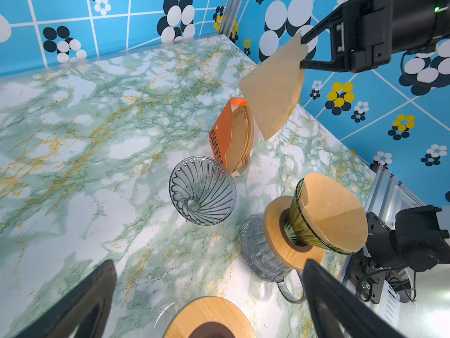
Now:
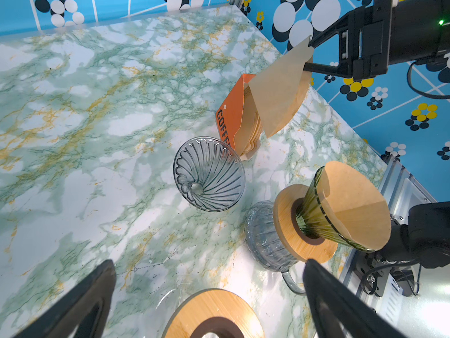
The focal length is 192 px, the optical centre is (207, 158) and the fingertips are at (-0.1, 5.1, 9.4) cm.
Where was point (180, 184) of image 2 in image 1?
[176, 201]
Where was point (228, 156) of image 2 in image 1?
[220, 173]
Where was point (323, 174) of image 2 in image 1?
[303, 185]
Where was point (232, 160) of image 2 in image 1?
[223, 176]
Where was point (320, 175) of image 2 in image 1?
[301, 186]
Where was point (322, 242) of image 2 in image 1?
[310, 249]
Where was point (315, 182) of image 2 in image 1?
[297, 192]
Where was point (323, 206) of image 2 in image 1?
[303, 214]
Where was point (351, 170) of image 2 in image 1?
[330, 180]
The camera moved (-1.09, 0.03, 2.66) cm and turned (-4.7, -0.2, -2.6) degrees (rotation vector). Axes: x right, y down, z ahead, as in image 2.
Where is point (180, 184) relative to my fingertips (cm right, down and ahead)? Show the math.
Match in image 1: (176, 201)
Lens distortion: small
With the camera's turn undone = (176, 201) rotated by (4.7, 0.2, 2.6) degrees = (176, 183)
Disparity in x = 176 - 180 = -4 px, too small to triangulate
Depth by eye ≈ 26.4 cm
Right of the camera ≈ -3.7 cm
Down from the camera ≈ 3.3 cm
From the fingertips = (right, down, depth) - fingertips = (-3.7, 3.3, 26.4) - (-0.1, 5.1, 9.4) = (-3.6, -1.8, 17.0) cm
Would closing now pinch that exact spot? no
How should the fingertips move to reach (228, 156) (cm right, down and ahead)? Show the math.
Match in image 1: (220, 173)
Lens distortion: small
With the camera's turn undone = (220, 173) rotated by (4.7, 0.2, 2.6) degrees = (220, 158)
Disparity in x = 220 - 228 = -8 px, too small to triangulate
Depth by eye ≈ 30.9 cm
Right of the camera ≈ 3.2 cm
Down from the camera ≈ -0.3 cm
From the fingertips = (right, down, depth) - fingertips = (3.2, -0.3, 30.9) - (-0.1, 5.1, 9.4) = (3.3, -5.4, 21.5) cm
Would closing now pinch that exact spot? no
